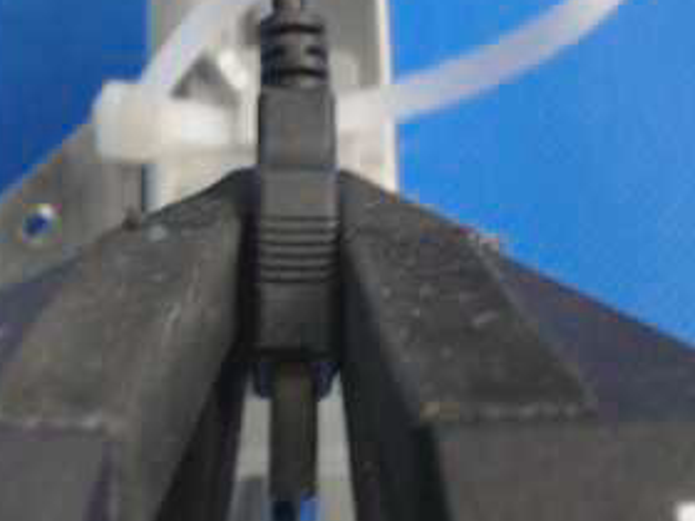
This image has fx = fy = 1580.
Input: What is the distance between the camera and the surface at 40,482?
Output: 72 mm
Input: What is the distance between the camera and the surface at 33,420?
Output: 78 mm
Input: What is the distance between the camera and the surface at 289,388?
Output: 143 mm
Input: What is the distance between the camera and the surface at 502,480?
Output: 74 mm
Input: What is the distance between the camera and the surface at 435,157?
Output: 208 mm
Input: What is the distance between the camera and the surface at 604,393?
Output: 83 mm
